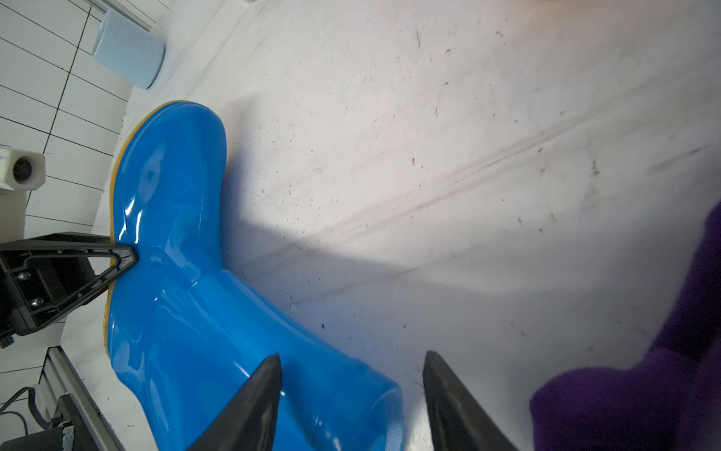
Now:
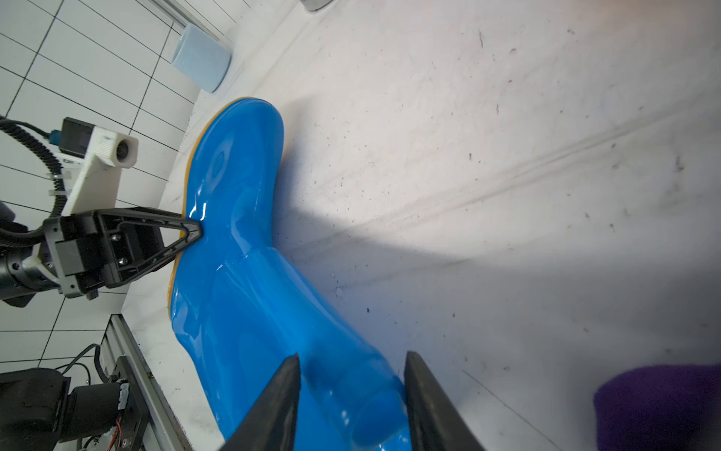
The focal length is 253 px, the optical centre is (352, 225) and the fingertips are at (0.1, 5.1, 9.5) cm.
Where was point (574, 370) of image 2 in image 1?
[512, 374]
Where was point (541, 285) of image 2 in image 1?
[482, 291]
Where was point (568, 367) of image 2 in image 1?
[507, 371]
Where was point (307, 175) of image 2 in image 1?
[254, 183]
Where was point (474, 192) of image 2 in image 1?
[418, 199]
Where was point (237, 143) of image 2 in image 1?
[170, 154]
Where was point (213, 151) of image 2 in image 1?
[142, 164]
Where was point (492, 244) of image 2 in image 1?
[437, 251]
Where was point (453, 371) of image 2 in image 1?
[406, 383]
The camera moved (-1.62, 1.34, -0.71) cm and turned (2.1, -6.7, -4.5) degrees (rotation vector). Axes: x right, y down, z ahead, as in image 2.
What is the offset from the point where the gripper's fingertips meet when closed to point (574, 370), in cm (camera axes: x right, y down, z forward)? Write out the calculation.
Same point in image 1: (512, 374)
Lens distortion: small
With the camera's turn undone = (512, 374) rotated by (-2.1, 6.7, 4.5) degrees = (547, 415)
Disparity in y = 415 − 370 = 45 px
Pixels from centre = 415 − 225 = 190 px
Depth = (focal length × move down − pixels from centre × move ahead) ÷ disparity = (253 × 1.34 − 190 × (-0.71)) ÷ 45 = (339.02 − (-134.9)) ÷ 45 = 473.92 ÷ 45 = 10.5 cm
Right of the camera ≈ 9.3 cm
Down from the camera ≈ 5.6 cm
Offset = (right, down, depth) − fingertips = (9.3, 5.6, 10.5) − (0.1, 5.1, 9.5) = (9.2, 0.5, 1.0) cm
If I closed now, would that point be between the fingertips? no
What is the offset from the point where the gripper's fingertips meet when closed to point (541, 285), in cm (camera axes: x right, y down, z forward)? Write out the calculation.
Same point in image 1: (482, 291)
Lens distortion: small
With the camera's turn undone = (482, 291) rotated by (-2.1, 6.7, 4.5) degrees = (517, 318)
Disparity in y = 318 − 285 = 33 px
Pixels from centre = 318 − 225 = 93 px
Depth = (focal length × move down − pixels from centre × move ahead) ÷ disparity = (253 × 1.34 − 93 × (-0.71)) ÷ 33 = (339.02 − (-66.03)) ÷ 33 = 405.05 ÷ 33 = 12.3 cm
Right of the camera ≈ 9.2 cm
Down from the camera ≈ 2.7 cm
Offset = (right, down, depth) − fingertips = (9.2, 2.7, 12.3) − (0.1, 5.1, 9.5) = (9.1, -2.4, 2.8) cm
If I closed now, would that point be between the fingertips? no
